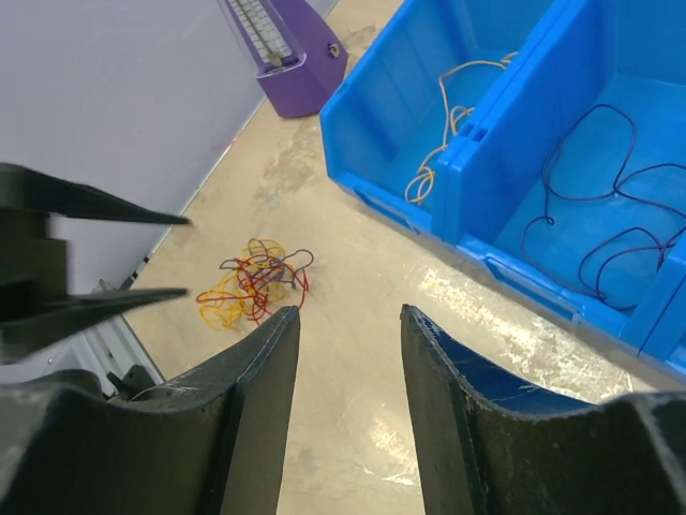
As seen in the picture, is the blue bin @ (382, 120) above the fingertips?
Yes.
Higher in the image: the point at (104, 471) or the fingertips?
The fingertips.
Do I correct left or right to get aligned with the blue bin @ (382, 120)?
Right.
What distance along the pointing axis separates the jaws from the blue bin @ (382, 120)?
30.5 centimeters.
